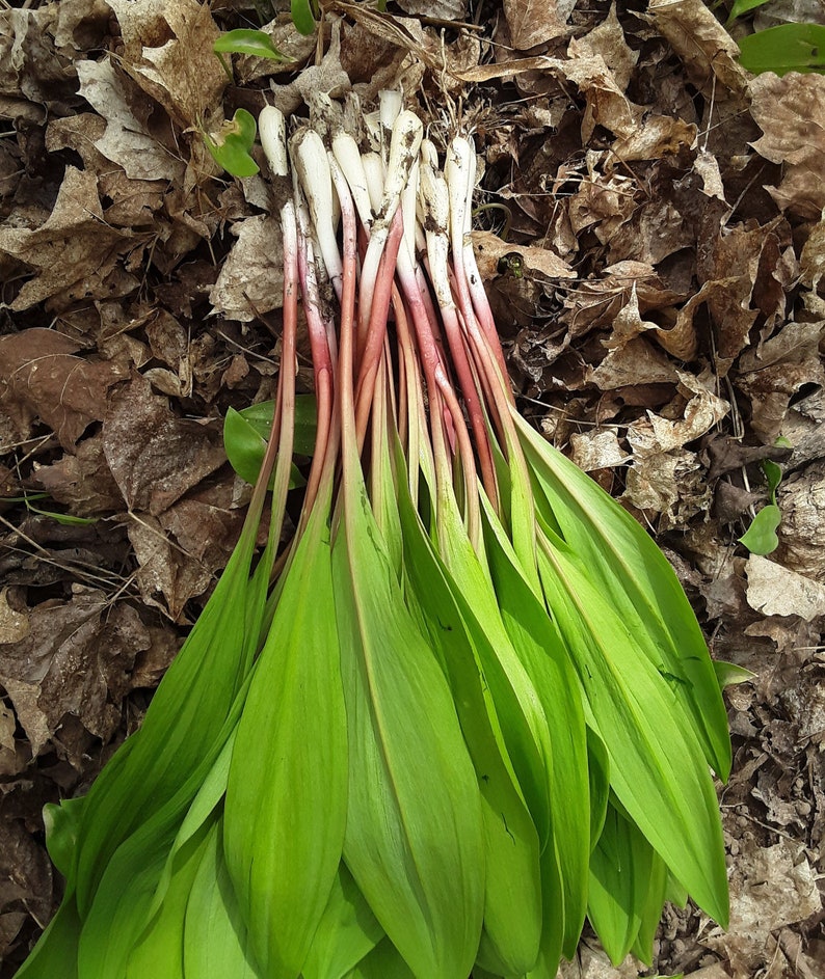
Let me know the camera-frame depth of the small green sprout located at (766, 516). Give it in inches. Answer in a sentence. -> In this image, the depth of the small green sprout located at (766, 516) is roughly 14.3 inches.
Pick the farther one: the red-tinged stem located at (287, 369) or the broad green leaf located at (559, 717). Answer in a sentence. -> Comparing the red-tinged stem located at (287, 369) with the broad green leaf located at (559, 717), the object at greater depth is the red-tinged stem.
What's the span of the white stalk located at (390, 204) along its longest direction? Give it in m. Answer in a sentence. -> Physically, the white stalk located at (390, 204) is about 0.105 meters in length.
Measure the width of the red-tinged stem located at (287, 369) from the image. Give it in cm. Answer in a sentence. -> Measured across, the red-tinged stem located at (287, 369) comes to 0.7 centimeters.
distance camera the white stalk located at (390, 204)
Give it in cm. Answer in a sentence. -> The white stalk located at (390, 204) is at a depth of 36.0 centimeters.
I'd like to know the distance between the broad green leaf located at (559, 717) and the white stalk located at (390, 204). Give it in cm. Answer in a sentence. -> The real-world distance between the broad green leaf located at (559, 717) and the white stalk located at (390, 204) is approximately 23.5 centimeters.
